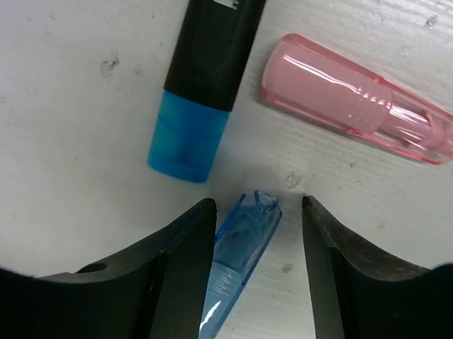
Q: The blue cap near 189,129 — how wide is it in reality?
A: 2.4 cm
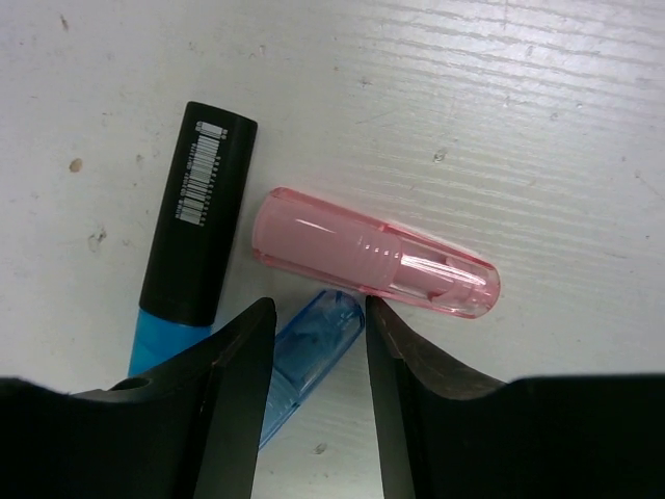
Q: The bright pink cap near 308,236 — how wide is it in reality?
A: 2.5 cm
